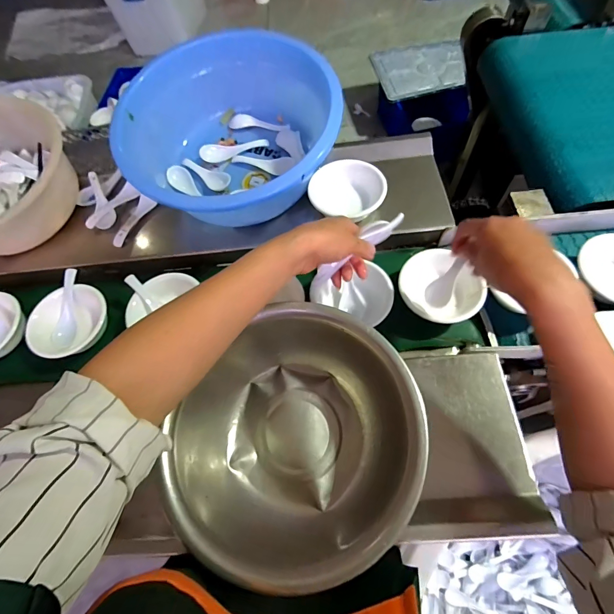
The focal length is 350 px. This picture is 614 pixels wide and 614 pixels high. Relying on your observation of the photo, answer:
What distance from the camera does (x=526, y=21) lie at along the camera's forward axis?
0.764m

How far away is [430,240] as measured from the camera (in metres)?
0.564

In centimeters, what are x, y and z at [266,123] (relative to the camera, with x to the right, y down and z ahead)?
(-7.2, -32.6, 61.4)

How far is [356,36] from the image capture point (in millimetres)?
2282

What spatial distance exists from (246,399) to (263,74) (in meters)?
0.503

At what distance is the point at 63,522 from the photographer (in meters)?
0.188

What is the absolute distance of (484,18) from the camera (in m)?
0.811

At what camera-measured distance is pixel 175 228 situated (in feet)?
1.917

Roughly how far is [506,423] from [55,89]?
2.186m

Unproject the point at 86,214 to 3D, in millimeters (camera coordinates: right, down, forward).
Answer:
(-375, -157, 589)

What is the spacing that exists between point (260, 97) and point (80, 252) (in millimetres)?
405

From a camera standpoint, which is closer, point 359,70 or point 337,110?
point 337,110

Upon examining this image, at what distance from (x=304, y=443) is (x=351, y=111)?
2.033m

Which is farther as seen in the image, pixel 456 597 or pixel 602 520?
pixel 456 597

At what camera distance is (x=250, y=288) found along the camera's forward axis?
1.030 ft

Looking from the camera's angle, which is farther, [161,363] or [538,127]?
[538,127]

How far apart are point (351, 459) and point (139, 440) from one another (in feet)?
0.780

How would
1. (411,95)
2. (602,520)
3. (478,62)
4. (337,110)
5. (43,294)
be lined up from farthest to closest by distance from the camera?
1. (411,95)
2. (478,62)
3. (43,294)
4. (337,110)
5. (602,520)

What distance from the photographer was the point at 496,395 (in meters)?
0.414

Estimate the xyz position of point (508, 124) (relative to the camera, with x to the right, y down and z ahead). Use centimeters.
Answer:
(42.5, -38.5, 73.1)

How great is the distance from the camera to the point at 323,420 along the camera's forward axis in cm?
40.8

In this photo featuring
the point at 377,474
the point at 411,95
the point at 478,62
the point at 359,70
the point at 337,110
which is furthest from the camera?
the point at 359,70

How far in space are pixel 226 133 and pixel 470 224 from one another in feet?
1.588
